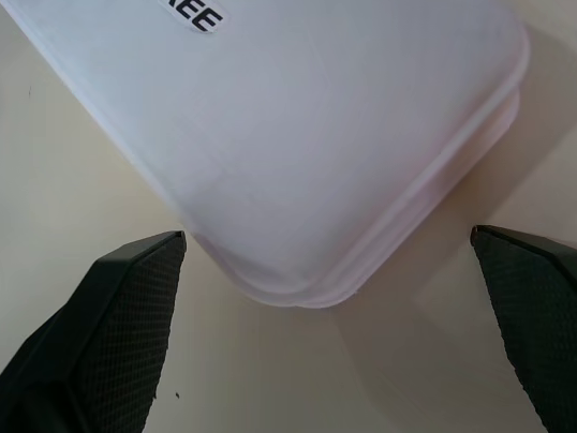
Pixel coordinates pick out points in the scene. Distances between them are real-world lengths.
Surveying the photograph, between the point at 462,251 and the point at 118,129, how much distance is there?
0.317 ft

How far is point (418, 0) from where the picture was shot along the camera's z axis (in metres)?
0.087

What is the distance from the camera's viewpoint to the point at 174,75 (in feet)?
0.380

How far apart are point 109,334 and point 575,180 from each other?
10.3 centimetres

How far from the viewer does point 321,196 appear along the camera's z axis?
0.090m

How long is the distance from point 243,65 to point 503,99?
0.205 feet

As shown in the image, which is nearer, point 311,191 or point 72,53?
point 311,191

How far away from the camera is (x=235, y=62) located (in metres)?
0.110

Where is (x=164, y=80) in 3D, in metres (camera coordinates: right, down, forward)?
(-0.034, -0.038, 0.117)

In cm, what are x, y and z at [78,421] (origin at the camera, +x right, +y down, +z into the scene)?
(-2.9, 2.8, 5.9)

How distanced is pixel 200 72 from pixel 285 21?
2.7cm

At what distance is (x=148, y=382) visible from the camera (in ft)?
0.266

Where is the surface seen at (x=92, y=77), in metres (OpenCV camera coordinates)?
(-0.058, -0.041, 0.126)

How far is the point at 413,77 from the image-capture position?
88 mm

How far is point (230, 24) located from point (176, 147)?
38mm

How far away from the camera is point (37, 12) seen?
14.6cm

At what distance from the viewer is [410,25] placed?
88 mm

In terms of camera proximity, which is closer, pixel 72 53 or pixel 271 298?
pixel 271 298

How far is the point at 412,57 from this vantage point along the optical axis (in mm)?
89

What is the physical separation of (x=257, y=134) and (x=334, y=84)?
0.070 ft

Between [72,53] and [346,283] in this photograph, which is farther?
[72,53]
